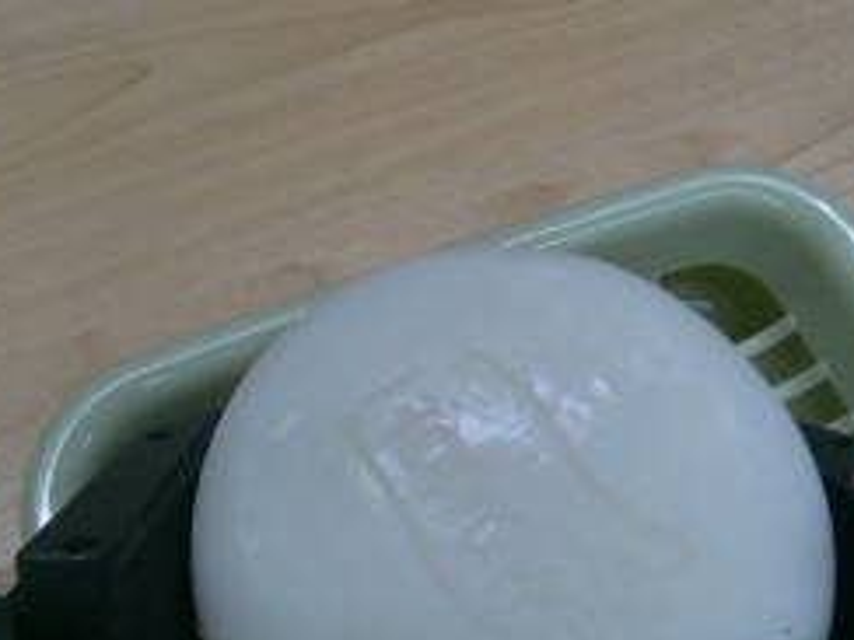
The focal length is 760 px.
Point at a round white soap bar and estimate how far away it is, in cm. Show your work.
Position in the image: (512, 568)
Edges: (197, 543), (827, 543)
Apparent span = 827 - 197 = 630 px
True span ≈ 5.8 cm
Depth = focal length * true span / apparent span = 760 * 5.8 / 630 = 7.0 cm
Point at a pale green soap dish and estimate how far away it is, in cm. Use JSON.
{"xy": [740, 239], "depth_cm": 11.3}
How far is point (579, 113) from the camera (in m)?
0.16
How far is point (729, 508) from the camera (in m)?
0.07
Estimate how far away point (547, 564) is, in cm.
6.6
